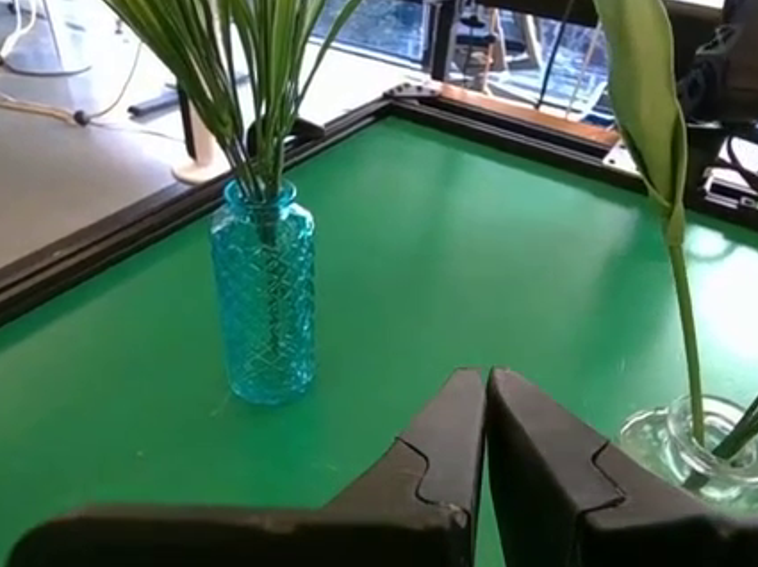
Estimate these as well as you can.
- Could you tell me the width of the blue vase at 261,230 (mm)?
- roughly 49mm
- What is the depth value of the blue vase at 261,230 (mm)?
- roughly 276mm
